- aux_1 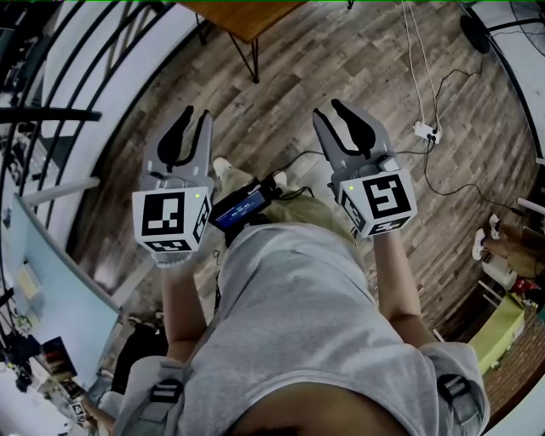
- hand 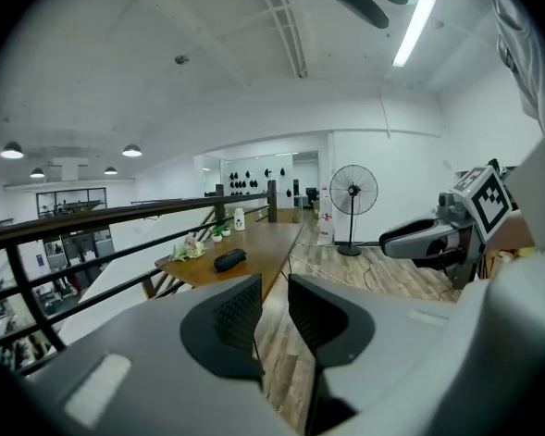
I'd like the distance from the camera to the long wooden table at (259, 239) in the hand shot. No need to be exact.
~0.9 metres
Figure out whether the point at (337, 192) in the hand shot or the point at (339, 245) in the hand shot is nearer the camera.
the point at (337, 192) in the hand shot
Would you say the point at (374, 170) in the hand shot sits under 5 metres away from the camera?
yes
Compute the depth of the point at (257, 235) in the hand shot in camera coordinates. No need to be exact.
~1.0 metres
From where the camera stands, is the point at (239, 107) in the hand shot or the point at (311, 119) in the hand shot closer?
the point at (311, 119) in the hand shot
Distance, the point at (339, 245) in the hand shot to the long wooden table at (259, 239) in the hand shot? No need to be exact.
~2.1 metres
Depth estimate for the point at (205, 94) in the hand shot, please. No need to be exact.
~2.4 metres
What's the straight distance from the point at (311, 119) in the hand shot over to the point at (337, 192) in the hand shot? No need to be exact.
~1.4 metres
